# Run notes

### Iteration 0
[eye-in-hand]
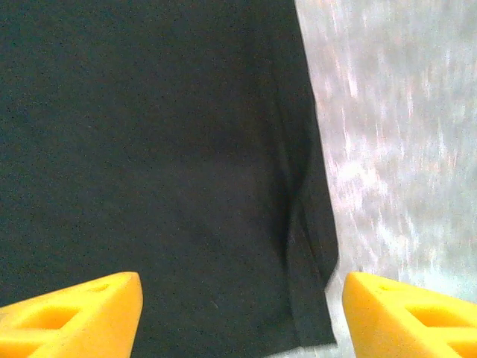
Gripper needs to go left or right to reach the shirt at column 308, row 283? right

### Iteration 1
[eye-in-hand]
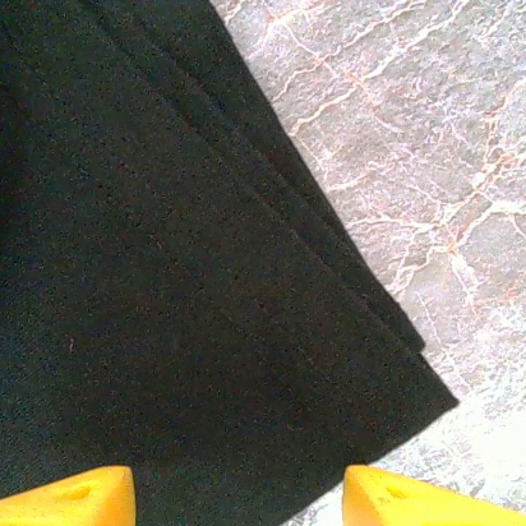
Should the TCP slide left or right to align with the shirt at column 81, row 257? left
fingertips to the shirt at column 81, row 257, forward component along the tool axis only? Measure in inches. 1.3 inches
